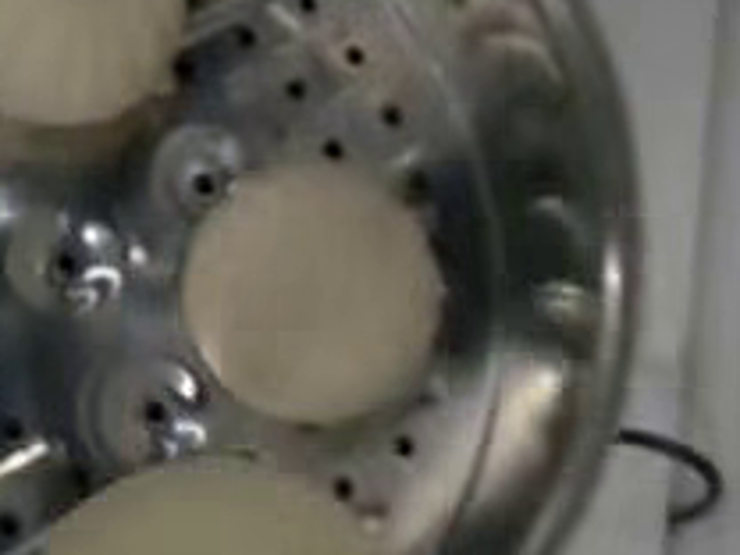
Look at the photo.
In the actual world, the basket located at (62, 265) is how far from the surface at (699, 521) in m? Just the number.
0.337
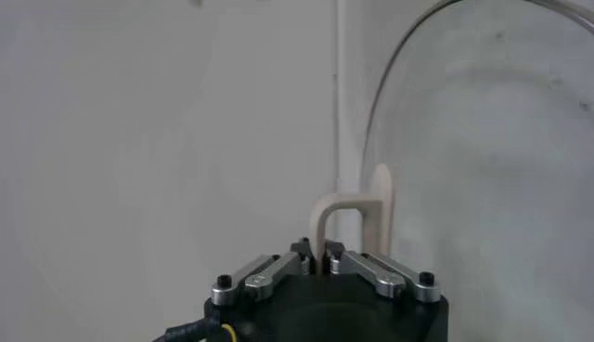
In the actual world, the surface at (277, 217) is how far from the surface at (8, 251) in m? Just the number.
0.478
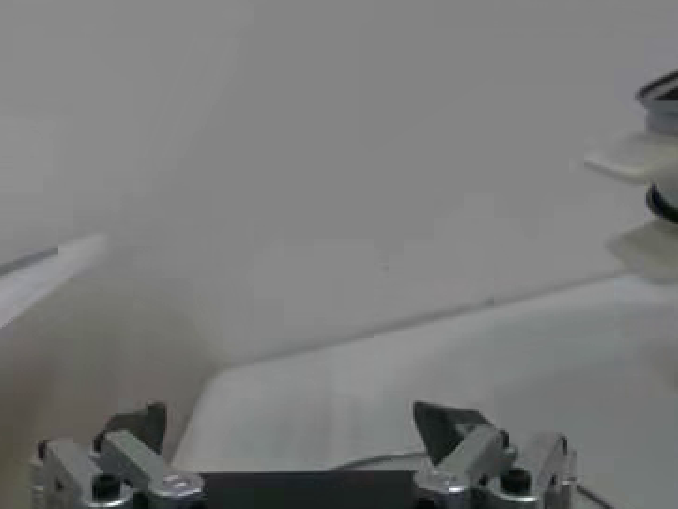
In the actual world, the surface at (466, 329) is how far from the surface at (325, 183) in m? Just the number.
0.218
